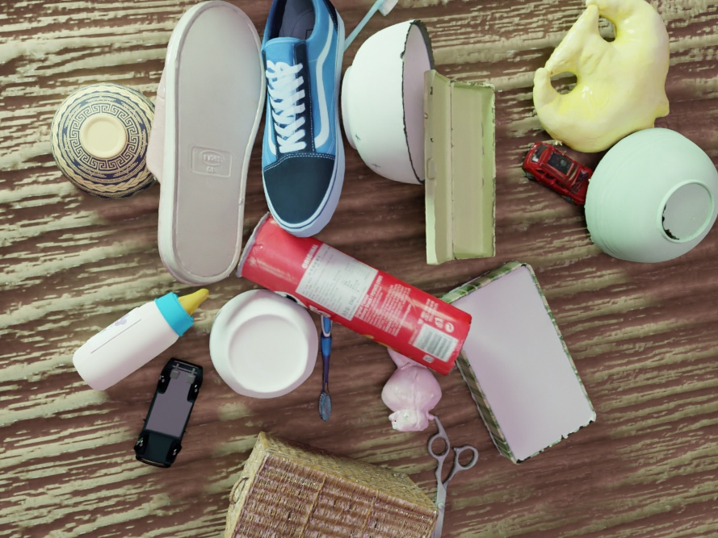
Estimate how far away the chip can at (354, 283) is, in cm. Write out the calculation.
Edges: (247, 242), (462, 347)
Real size across the view ~ 23.9 cm
Apparent size = sqrt((462 - 247)**2 + (347 - 242)**2) = 239 px
Focal length ~ 740 px
Depth = focal length * real size / apparent size = 740 * 23.9 / 239 = 74.0 cm
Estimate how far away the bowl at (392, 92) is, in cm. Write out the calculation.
Edges: (411, 20), (397, 182)
Real size across the view ~ 15.8 cm
Apparent size = sqrt((411 - 397)**2 + (182 - 20)**2) = 163 px
Depth = focal length * real size / apparent size = 740 * 15.8 / 163 = 71.7 cm
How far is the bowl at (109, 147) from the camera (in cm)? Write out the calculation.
Edges: (103, 82), (102, 197)
Real size across the view ~ 11.0 cm
Apparent size = sqrt((103 - 102)**2 + (197 - 82)**2) = 115 px
Depth = focal length * real size / apparent size = 740 * 11.0 / 115 = 70.8 cm
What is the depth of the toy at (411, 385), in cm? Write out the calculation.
Edges: (402, 354), (402, 432)
Real size across the view ~ 8.4 cm
Apparent size = 432 - 354 = 78 px
Depth = focal length * real size / apparent size = 740 * 8.4 / 78 = 79.7 cm
